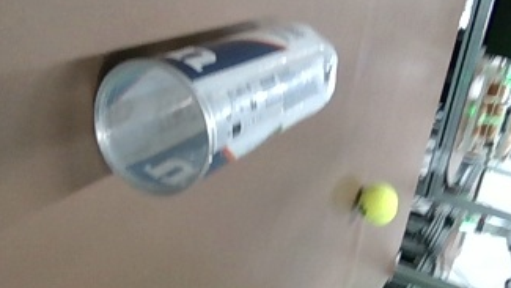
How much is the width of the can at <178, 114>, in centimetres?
about 7.4 centimeters
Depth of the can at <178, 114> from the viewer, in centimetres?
about 32.9 centimeters
